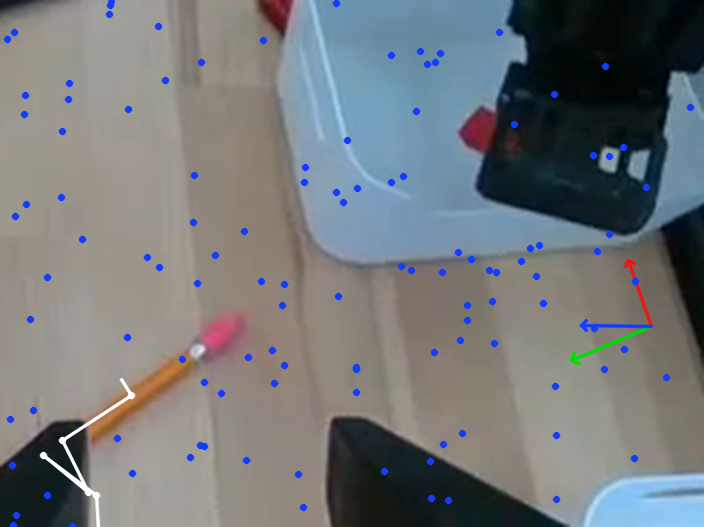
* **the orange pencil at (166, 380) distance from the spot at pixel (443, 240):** 14.1 cm
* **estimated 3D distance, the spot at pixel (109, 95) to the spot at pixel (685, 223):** 29.3 cm
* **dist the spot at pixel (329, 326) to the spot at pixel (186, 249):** 7.5 cm
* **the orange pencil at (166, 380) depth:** 39.6 cm
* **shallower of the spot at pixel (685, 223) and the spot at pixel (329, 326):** the spot at pixel (329, 326)
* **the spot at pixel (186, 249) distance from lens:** 43.0 cm
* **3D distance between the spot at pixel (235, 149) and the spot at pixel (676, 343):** 23.2 cm
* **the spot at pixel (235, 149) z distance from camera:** 46.1 cm
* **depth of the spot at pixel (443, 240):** 44.0 cm
